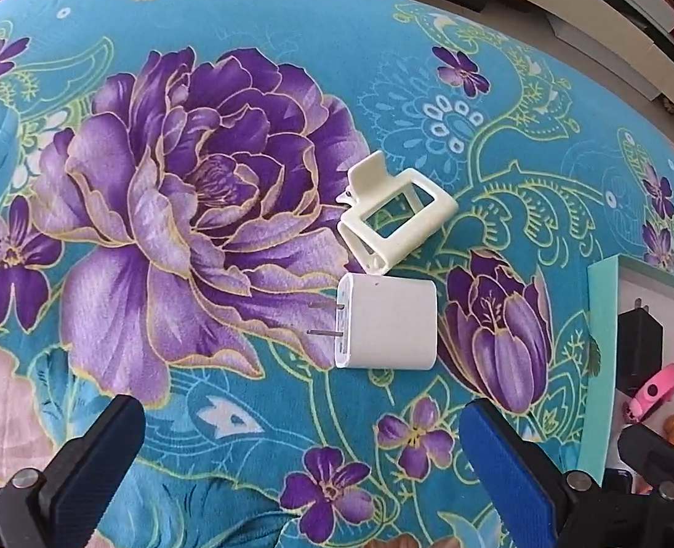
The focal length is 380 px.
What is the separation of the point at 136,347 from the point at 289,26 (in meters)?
0.225

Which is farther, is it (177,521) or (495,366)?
(495,366)

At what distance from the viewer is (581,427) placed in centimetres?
19.6

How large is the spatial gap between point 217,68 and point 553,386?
11.19 inches

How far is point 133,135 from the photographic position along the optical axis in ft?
0.589

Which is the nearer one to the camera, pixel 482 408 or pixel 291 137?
pixel 482 408

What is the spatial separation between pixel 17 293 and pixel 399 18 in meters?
0.311

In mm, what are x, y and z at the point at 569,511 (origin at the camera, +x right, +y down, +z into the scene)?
(51, 49, 57)

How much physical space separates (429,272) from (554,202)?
4.66 inches

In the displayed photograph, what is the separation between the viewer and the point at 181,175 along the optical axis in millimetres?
181

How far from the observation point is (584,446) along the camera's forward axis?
187 mm

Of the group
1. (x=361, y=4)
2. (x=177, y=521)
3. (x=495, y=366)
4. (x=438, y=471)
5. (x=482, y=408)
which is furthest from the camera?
(x=361, y=4)

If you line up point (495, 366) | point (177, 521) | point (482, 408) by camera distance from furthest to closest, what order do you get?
point (495, 366), point (177, 521), point (482, 408)

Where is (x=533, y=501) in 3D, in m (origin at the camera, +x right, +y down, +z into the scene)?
(0.045, 0.049, 0.065)

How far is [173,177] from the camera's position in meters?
0.180

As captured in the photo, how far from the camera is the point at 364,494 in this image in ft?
0.521

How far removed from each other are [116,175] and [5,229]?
0.072 metres

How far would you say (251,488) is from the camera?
150 mm

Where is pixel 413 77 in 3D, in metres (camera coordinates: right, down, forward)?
(0.053, -0.130, 0.224)

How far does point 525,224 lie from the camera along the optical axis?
0.725ft

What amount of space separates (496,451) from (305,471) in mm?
101

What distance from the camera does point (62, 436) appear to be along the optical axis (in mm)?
134

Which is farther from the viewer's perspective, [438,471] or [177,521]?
[438,471]
